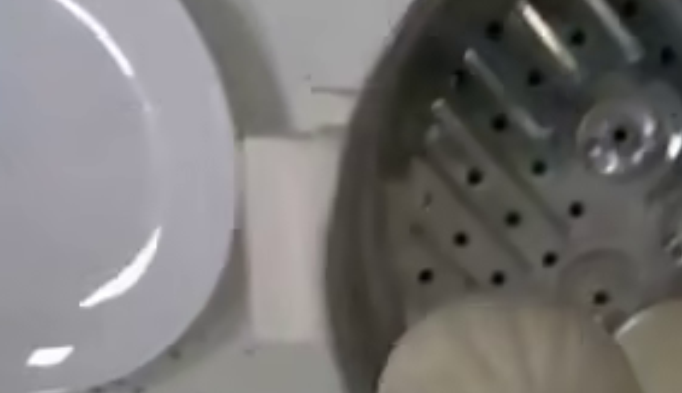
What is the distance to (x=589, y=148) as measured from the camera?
324 millimetres

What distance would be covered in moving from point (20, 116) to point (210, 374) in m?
0.199

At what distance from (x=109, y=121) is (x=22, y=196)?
78mm

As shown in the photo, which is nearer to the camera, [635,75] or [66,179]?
[635,75]

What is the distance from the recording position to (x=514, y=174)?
0.332 meters

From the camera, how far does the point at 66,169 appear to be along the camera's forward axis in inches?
20.41

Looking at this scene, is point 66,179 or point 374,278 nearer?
point 374,278

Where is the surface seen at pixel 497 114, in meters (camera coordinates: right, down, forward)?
(0.066, -0.034, 0.327)

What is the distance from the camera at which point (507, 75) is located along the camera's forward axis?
0.321m

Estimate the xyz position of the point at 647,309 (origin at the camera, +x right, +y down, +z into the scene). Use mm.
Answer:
(135, 50, 329)

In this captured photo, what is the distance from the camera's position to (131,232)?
0.523 m

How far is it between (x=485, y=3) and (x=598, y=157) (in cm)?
7.9

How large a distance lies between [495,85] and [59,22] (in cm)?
28.3

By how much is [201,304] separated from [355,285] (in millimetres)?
242

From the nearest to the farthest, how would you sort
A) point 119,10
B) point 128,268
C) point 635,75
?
point 635,75, point 119,10, point 128,268

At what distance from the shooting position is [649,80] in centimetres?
31.1

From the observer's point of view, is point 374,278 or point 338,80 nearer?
point 374,278

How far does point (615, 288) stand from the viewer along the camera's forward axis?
0.337m

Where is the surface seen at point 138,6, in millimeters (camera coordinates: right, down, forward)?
(-109, -105, 472)

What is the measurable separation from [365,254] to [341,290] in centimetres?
3.3

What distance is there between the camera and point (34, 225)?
532 mm

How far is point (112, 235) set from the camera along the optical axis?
526 millimetres

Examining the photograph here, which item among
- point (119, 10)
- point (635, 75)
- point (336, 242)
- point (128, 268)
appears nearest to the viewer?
point (336, 242)
